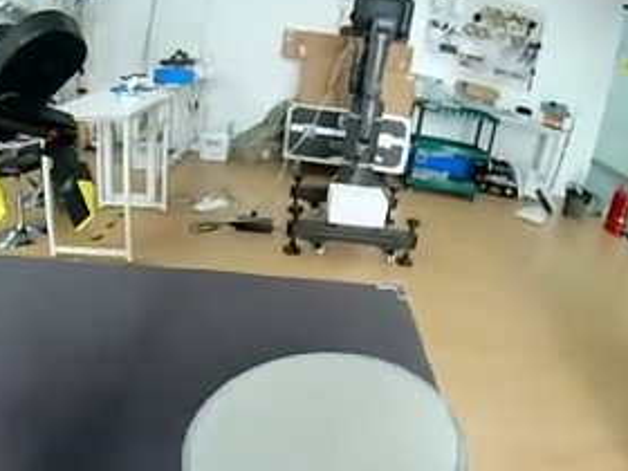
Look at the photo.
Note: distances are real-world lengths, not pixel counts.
> Straight-line distance, the spot at pixel x=178, y=133 to the spot at pixel x=299, y=70? Tell me briefly.
Best guess: 3.7 feet.
> Identify whichever of the spot at pixel x=57, y=433 and the spot at pixel x=229, y=122 lies farther from the camera. Tell me briefly.
Probably the spot at pixel x=229, y=122.
> What depth does the camera see the spot at pixel x=178, y=133 at? Answer in a sentence.
It's roughly 12.2 feet from the lens.
> Tell me the distance from the viewpoint to the spot at pixel x=135, y=88. Tell me briefly.
Around 7.8 feet.
> Estimate, in the real 3D scene, the distance from the spot at pixel x=57, y=433 to the spot at pixel x=229, y=122. Tell me briefly.
Best guess: 12.9 feet.
> What's the z-distance of the spot at pixel x=299, y=70 from the camera? Answer in a sentence.
I'd estimate 12.8 feet.
> Using depth, how far is the spot at pixel x=492, y=117 from the spot at pixel x=135, y=88? Answer in a sentence.
It comes to 9.3 feet.
